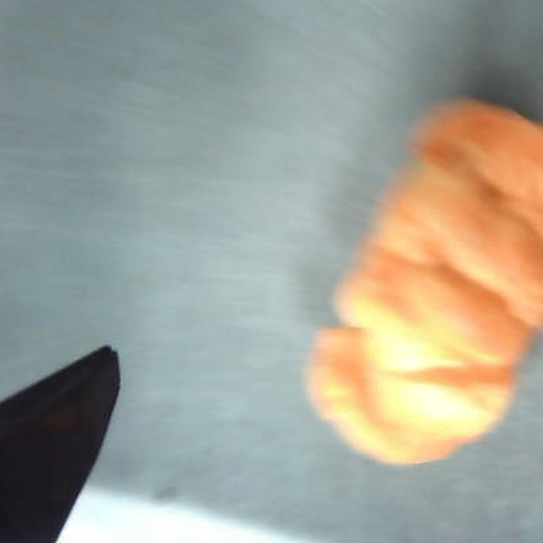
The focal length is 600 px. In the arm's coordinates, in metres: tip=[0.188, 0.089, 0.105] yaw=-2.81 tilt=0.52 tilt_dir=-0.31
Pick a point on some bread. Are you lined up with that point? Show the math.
Bread: pixel (454, 281)
Going straight down, the gripper lands at: (413, 316)
Gap right in the image ≈ 0.010 m
Gap up in the image ≈ 0.010 m
Image right, in the arm's axes = (cos(yaw), sin(yaw)) = (cos(-2.81), sin(-2.81)) = (-0.946, -0.326)
Image up, in the arm's axes = (-sin(yaw), cos(yaw)) = (0.326, -0.946)
Move = gap right * image right + gap up * image up = 0.010 * (-0.946, -0.326) + 0.010 * (0.326, -0.946) = (-0.006, -0.013) m
Target = tip + move = (0.188, 0.089) + (-0.006, -0.013) = (0.182, 0.076) m
Length of the move = sqrt((-0.006)^2 + (-0.013)^2) = 0.014 m
Lined up (within 0.02 m)? 0.014 < 0.02, so yes
